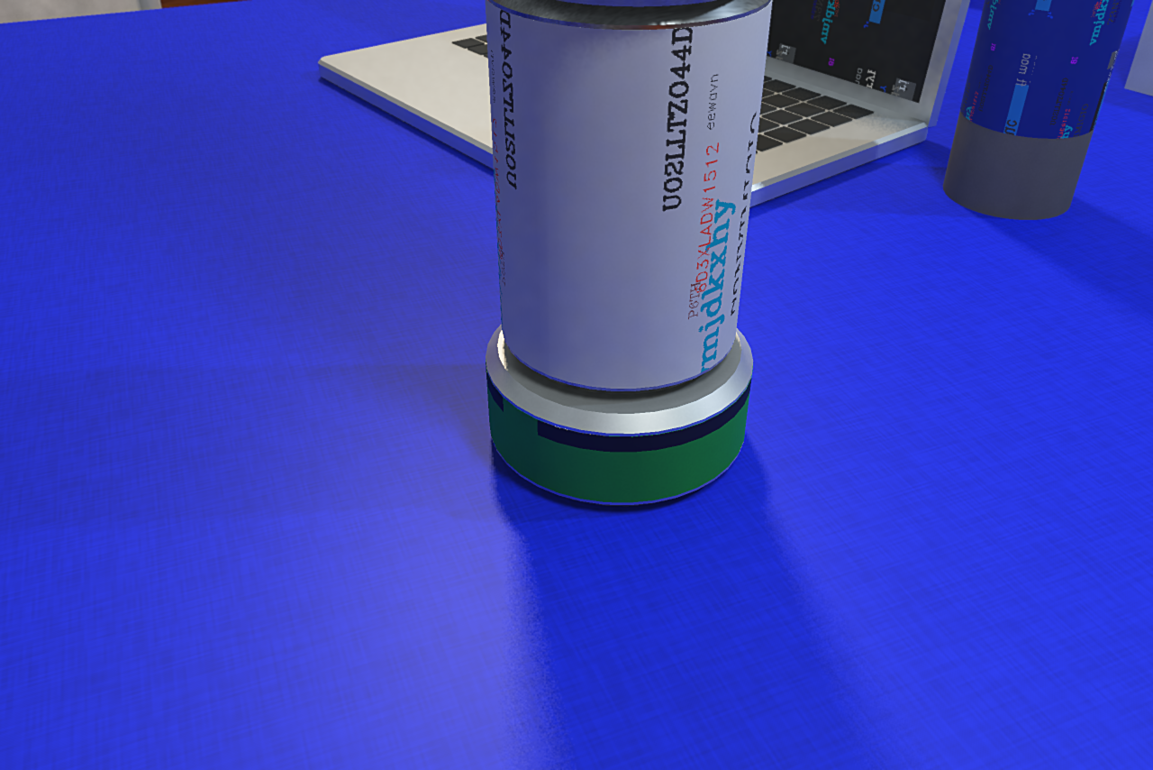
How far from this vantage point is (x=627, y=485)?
0.290 meters

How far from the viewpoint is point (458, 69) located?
2.021 ft

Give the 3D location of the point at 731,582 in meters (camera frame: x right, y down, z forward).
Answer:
(0.043, 0.055, 0.274)

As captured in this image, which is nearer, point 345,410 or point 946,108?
point 345,410

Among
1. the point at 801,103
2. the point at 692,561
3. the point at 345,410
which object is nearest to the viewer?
the point at 692,561

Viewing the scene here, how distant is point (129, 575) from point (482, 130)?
32.5cm

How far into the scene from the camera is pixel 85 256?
0.435 metres

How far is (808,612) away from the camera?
10.45 inches

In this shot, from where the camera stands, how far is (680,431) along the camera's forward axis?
0.929ft

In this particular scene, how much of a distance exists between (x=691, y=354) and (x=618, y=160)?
2.57 inches

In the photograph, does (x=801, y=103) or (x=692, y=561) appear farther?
(x=801, y=103)

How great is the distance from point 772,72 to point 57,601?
50.2 cm

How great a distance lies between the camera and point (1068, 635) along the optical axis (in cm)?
25.9

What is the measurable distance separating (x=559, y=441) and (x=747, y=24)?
12.3cm

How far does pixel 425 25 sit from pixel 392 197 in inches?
12.37

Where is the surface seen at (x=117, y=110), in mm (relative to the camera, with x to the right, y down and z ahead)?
(-275, -164, 590)

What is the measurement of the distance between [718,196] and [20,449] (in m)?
0.240

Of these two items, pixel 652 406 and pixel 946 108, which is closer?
pixel 652 406

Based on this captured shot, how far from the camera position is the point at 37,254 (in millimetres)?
436

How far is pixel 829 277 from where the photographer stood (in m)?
0.420

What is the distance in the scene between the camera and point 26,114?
58.3 centimetres

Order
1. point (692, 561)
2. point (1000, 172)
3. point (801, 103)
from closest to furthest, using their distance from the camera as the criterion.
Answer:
1. point (692, 561)
2. point (1000, 172)
3. point (801, 103)

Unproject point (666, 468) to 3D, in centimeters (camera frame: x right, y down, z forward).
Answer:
(2.6, 2.4, 28.9)
